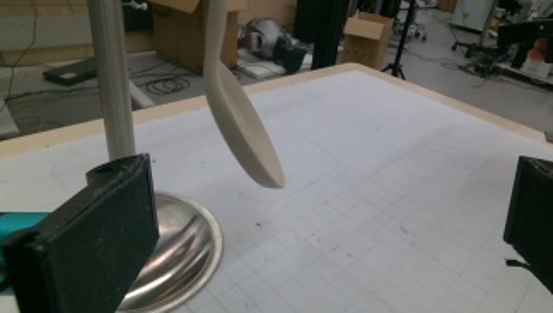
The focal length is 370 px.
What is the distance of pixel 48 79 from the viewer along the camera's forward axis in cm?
210.2

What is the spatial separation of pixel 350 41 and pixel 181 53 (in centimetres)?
128.1

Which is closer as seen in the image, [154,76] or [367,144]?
[367,144]

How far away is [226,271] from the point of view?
0.31 meters

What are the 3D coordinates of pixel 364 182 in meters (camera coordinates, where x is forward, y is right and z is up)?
(0.437, 0.105, -0.030)

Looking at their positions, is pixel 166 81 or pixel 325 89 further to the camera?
pixel 166 81

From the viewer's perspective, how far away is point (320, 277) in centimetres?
30.9

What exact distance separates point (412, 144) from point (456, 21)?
460.7 cm

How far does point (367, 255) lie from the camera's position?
337 mm

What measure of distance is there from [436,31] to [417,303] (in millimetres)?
4650

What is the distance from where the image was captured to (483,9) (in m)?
4.06

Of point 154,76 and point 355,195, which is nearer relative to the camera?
point 355,195

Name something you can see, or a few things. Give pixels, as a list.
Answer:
- spoon (248, 132)

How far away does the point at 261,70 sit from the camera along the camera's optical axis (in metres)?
2.53

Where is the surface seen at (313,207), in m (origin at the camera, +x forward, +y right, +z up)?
(0.386, 0.039, -0.053)

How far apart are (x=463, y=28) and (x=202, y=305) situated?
4929mm

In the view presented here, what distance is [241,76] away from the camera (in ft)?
7.98

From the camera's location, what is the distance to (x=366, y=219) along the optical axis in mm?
379
